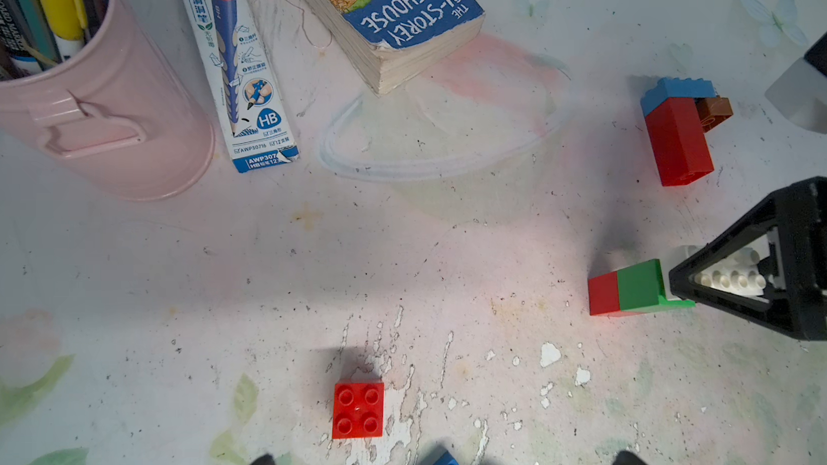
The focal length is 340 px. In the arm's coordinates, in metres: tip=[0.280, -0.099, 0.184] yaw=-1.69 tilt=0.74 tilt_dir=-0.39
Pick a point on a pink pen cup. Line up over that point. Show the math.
Pink pen cup: pixel (108, 111)
Going straight down, the gripper lands at: (390, 390)
Error right in the image ≈ -0.158 m
Error up in the image ≈ 0.142 m
Image right, in the arm's axes = (cos(yaw), sin(yaw)) = (cos(-1.69), sin(-1.69)) = (-0.119, -0.993)
Image up, in the arm's axes = (-sin(yaw), cos(yaw)) = (0.993, -0.119)
Move = error right × image right + error up × image up = -0.158 × (-0.119, -0.993) + 0.142 × (0.993, -0.119) = (0.160, 0.140) m
Target = tip + move = (0.280, -0.099) + (0.160, 0.140) = (0.440, 0.041) m
Distance to move = √(0.160² + 0.140²) = 0.213 m
Lined up already (within 0.02 m)? 0.213 ≥ 0.02, so no
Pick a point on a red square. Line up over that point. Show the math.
Red square: pixel (360, 398)
Going straight down, the gripper lands at: (390, 390)
Error right in the image ≈ -0.022 m
Error up in the image ≈ -0.001 m
Image right, in the arm's axes = (cos(yaw), sin(yaw)) = (cos(-1.69), sin(-1.69)) = (-0.119, -0.993)
Image up, in the arm's axes = (-sin(yaw), cos(yaw)) = (0.993, -0.119)
Move = error right × image right + error up × image up = -0.022 × (-0.119, -0.993) + (-0.001) × (0.993, -0.119) = (0.002, 0.022) m
Target = tip + move = (0.280, -0.099) + (0.002, 0.022) = (0.282, -0.077) m
Distance to move = √(0.002² + 0.022²) = 0.022 m
Lined up already (within 0.02 m)? 0.022 ≥ 0.02, so no
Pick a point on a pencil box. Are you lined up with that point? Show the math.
Pencil box: pixel (255, 126)
Going straight down, the gripper lands at: (390, 390)
Error right in the image ≈ -0.112 m
Error up in the image ≈ 0.187 m
Image right, in the arm's axes = (cos(yaw), sin(yaw)) = (cos(-1.69), sin(-1.69)) = (-0.119, -0.993)
Image up, in the arm's axes = (-sin(yaw), cos(yaw)) = (0.993, -0.119)
Move = error right × image right + error up × image up = -0.112 × (-0.119, -0.993) + 0.187 × (0.993, -0.119) = (0.199, 0.089) m
Target = tip + move = (0.280, -0.099) + (0.199, 0.089) = (0.479, -0.010) m
Distance to move = √(0.199² + 0.089²) = 0.218 m
Lined up (within 0.02 m)? 0.218 ≥ 0.02, so no
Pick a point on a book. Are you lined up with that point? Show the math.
Book: pixel (400, 12)
Going straight down, the gripper lands at: (390, 390)
Error right in the image ≈ -0.005 m, after correcting for the viewing angle (in raw pixels, the point is right of the landing spot)
Error up in the image ≈ 0.294 m
Image right, in the arm's axes = (cos(yaw), sin(yaw)) = (cos(-1.69), sin(-1.69)) = (-0.119, -0.993)
Image up, in the arm's axes = (-sin(yaw), cos(yaw)) = (0.993, -0.119)
Move = error right × image right + error up × image up = -0.005 × (-0.119, -0.993) + 0.294 × (0.993, -0.119) = (0.293, -0.030) m
Target = tip + move = (0.280, -0.099) + (0.293, -0.030) = (0.573, -0.129) m
Distance to move = √(0.293² + (-0.030)²) = 0.295 m
Lined up (within 0.02 m)? 0.295 ≥ 0.02, so no
